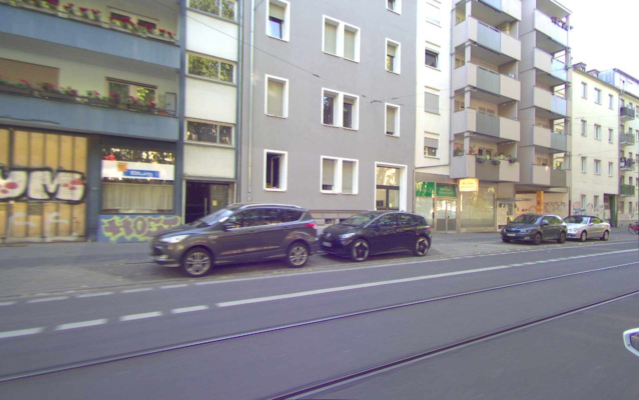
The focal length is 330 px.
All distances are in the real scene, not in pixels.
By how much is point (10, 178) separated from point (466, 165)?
21.7 meters

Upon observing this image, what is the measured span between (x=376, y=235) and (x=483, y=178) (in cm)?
1690

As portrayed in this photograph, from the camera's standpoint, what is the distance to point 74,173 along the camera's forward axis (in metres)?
11.7

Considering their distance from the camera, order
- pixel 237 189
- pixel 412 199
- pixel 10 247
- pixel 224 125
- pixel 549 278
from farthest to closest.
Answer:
1. pixel 412 199
2. pixel 224 125
3. pixel 237 189
4. pixel 10 247
5. pixel 549 278

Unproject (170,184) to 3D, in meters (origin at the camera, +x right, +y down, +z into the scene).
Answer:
(-6.29, -0.70, 13.59)

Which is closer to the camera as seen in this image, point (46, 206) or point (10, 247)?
point (10, 247)

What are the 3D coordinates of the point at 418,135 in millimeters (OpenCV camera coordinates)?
(6040, -4019, 20407)

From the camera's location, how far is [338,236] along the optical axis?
1016cm

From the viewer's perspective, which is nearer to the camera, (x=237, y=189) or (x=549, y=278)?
(x=549, y=278)

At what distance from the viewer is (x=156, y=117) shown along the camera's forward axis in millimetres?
12401

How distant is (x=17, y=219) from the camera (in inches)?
431

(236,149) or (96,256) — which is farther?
(236,149)

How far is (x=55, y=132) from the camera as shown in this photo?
11405 mm

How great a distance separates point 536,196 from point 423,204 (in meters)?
13.7

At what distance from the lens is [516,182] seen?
26.2 m

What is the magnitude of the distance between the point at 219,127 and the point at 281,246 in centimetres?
923

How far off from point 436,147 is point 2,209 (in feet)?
69.5

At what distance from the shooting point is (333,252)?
1120cm

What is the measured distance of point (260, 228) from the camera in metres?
8.53

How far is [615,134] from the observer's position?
116ft

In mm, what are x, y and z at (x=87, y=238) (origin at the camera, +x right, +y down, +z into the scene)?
(-8455, 1239, 11832)

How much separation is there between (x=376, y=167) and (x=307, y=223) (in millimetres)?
13385

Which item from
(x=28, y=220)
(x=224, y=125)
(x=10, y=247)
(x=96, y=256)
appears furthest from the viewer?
(x=224, y=125)
